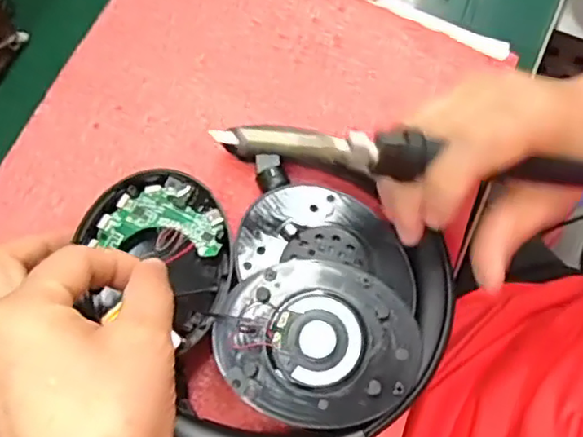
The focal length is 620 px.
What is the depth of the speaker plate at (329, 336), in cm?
26.4
